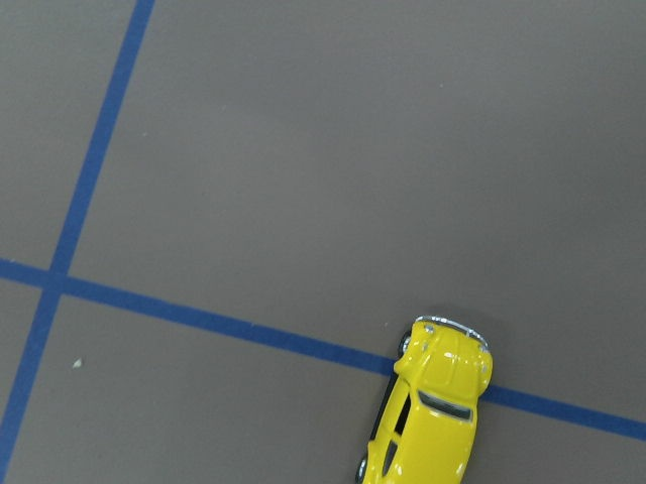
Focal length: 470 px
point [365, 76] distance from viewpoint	0.28 m
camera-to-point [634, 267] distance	0.28 m
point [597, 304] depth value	0.28 m
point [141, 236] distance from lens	0.26 m
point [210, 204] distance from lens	0.26 m
